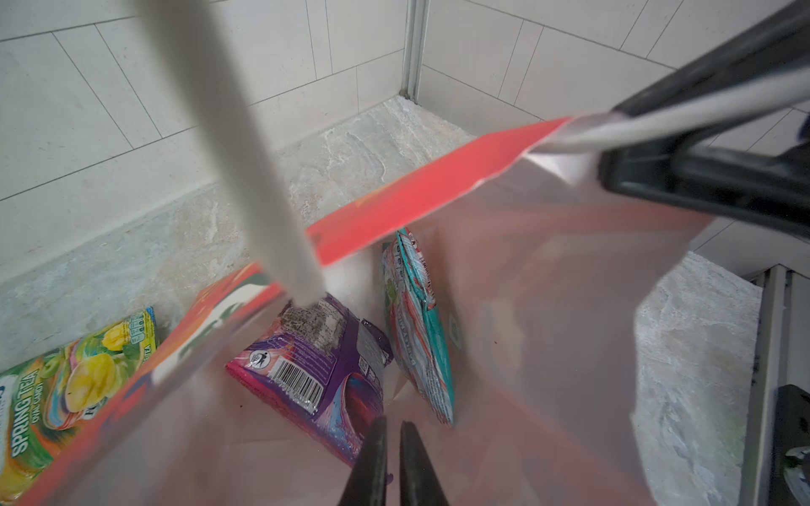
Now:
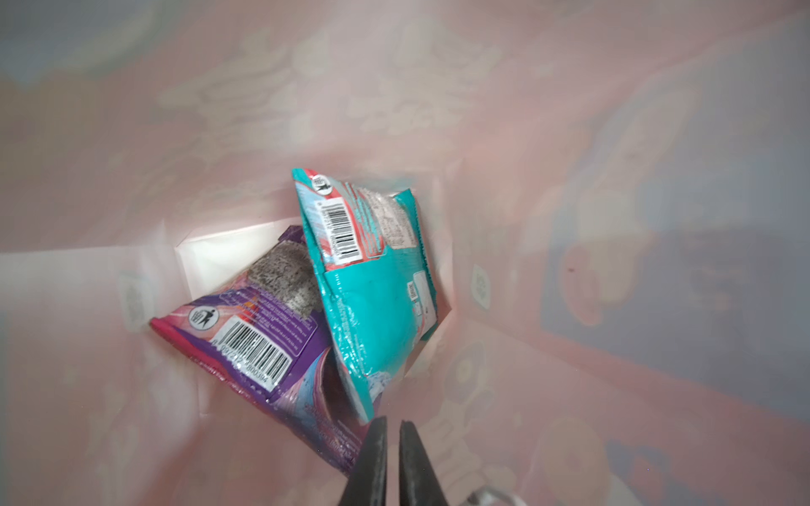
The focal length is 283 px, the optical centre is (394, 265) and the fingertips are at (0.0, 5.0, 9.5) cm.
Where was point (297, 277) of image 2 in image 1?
[316, 322]
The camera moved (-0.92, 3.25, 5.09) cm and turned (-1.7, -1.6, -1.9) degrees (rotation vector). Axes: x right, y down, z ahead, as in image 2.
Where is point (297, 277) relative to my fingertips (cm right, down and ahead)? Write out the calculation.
Match in image 1: (316, 322)
Lens distortion: small, but non-square pixels can throw off triangulation
Depth ≈ 17.7 cm
Right of the camera = (x − centre x) × depth / focal length = (297 − 394) × 17.7 / 283 = -6.1 cm
Down from the camera = (y − centre y) × depth / focal length = (277 − 265) × 17.7 / 283 = 0.8 cm
Offset = (right, down, depth) − fingertips = (-6.1, 0.8, 17.7) − (0.0, 5.0, 9.5) = (-6.1, -4.2, 8.2) cm
Between the fingers? no
